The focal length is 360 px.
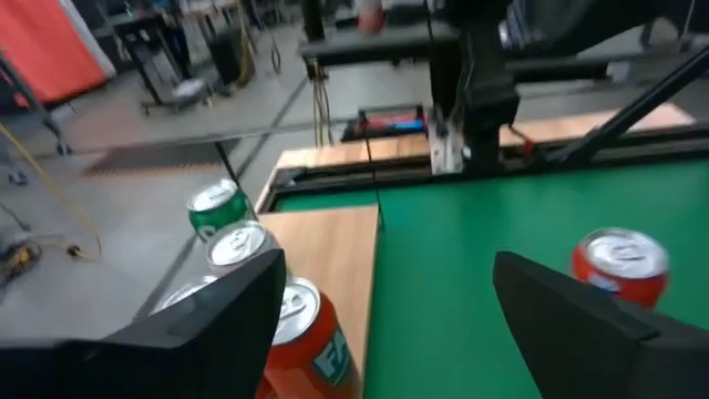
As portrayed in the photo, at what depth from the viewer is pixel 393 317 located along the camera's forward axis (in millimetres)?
414

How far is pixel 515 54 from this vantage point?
2.562ft

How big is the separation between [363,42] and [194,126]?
301.0 cm

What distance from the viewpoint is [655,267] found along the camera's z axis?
26.4cm

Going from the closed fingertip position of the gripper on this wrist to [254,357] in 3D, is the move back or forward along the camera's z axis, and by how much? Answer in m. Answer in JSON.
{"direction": "back", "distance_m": 0.027}

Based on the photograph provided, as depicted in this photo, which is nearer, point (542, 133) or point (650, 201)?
point (650, 201)

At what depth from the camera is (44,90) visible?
4.21 meters

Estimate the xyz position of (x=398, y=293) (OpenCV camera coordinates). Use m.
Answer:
(0.050, 0.111, 0.440)

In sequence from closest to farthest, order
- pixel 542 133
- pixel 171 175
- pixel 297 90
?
1. pixel 542 133
2. pixel 171 175
3. pixel 297 90

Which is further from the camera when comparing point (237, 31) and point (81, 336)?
point (237, 31)

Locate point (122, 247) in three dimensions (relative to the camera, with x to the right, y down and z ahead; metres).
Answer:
(-1.387, 0.265, 2.099)

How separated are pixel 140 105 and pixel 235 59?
1.30m

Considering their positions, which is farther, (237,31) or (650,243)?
(237,31)

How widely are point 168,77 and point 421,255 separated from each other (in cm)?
491.3

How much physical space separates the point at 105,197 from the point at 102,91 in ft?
11.42

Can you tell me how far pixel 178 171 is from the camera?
107.87 inches

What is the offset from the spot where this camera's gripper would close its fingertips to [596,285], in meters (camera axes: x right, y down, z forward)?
(0.176, 0.045, 0.167)

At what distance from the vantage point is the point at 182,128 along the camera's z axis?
345.3 centimetres

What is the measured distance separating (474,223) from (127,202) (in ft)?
8.82

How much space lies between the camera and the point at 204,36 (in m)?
4.04

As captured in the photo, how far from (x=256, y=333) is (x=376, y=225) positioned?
0.40m

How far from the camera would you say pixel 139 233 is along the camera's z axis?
2189 millimetres

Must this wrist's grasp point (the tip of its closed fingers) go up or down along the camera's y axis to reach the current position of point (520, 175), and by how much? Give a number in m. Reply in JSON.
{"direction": "up", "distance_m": 0.062}

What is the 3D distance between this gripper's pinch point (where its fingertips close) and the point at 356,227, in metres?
0.38

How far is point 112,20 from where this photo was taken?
3325mm

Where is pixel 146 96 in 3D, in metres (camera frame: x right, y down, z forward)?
(-2.633, -1.321, 4.446)

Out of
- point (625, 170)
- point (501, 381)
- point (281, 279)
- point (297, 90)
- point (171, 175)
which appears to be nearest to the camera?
point (281, 279)
